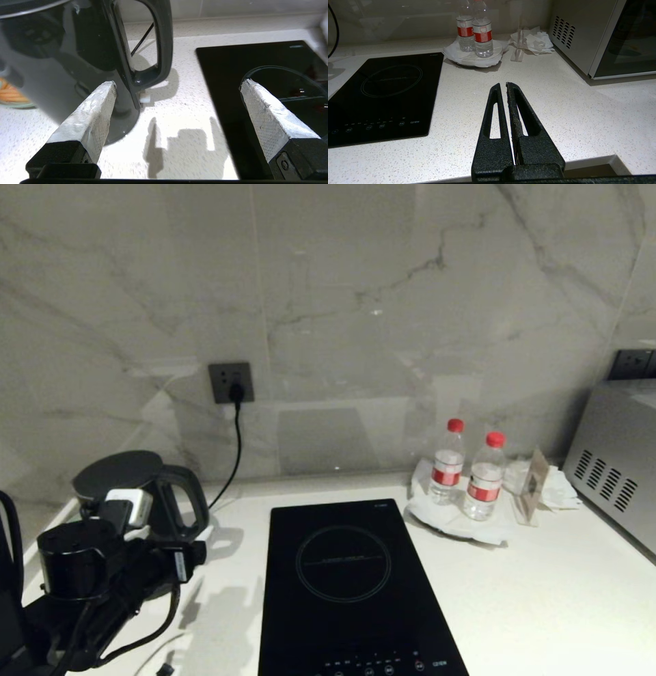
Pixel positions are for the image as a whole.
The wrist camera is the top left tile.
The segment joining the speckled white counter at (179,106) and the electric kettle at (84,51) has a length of 221 mm.
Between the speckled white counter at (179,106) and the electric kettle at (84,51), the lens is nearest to the electric kettle.
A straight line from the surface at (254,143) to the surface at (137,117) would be 213 mm long.
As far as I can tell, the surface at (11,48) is 120 mm from the camera.
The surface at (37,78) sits 147 mm from the camera.
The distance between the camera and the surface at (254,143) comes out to 288 mm.
